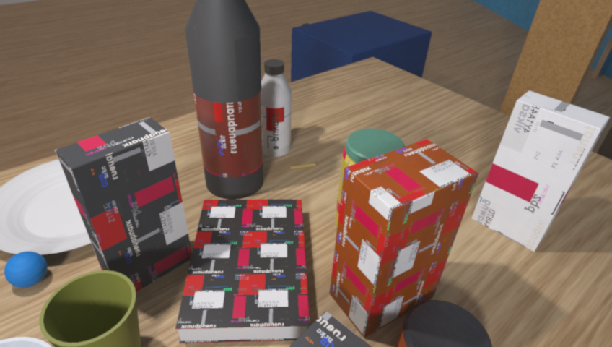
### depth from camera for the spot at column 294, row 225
52.4 cm

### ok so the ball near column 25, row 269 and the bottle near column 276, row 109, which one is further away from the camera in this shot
the bottle

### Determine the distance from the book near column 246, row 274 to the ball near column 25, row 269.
23.6 cm

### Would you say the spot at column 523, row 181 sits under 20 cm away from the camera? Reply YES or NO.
NO

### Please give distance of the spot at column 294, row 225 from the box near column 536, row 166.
30.0 cm

